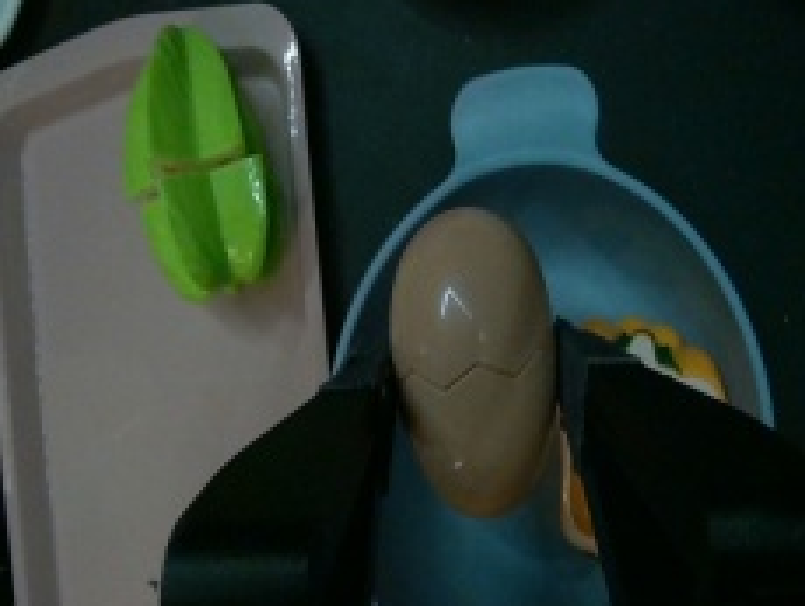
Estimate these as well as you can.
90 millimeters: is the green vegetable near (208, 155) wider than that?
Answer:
No.
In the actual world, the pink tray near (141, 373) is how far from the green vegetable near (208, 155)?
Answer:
3.4 inches.
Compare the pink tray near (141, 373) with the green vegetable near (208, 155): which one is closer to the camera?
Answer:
The green vegetable.
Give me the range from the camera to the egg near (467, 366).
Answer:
4.5 inches.
